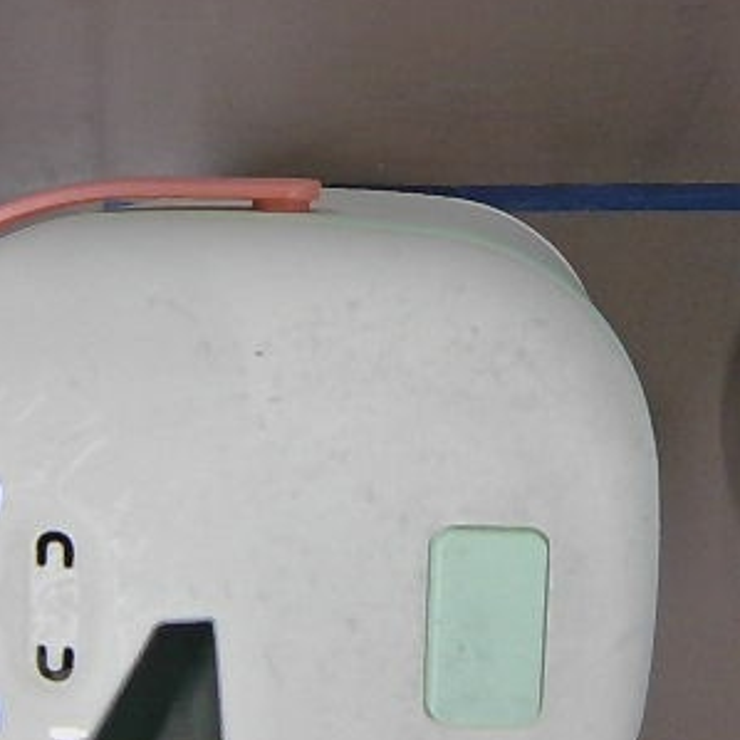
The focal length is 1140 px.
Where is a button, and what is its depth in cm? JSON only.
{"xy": [488, 570], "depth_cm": 24.7}
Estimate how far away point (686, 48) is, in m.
0.416
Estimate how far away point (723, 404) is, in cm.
43.0
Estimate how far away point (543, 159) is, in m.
0.422
